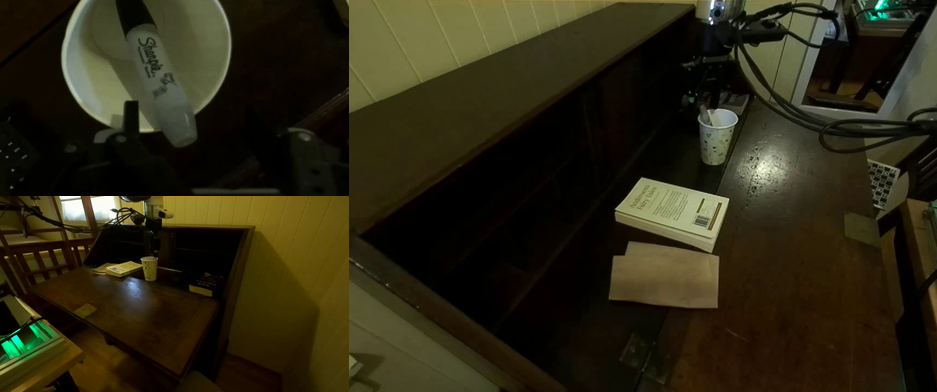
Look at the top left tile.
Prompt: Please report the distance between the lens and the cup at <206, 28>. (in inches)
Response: The depth is 7.9 inches.

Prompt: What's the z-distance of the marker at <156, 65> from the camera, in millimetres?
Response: Looks like 192 millimetres.

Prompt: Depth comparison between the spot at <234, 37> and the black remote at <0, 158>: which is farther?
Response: The spot at <234, 37> sits farther back.

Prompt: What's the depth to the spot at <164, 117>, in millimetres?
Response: 177 millimetres or so.

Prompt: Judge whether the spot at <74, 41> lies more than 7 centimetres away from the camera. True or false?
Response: true

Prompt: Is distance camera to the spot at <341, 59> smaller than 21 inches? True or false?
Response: true

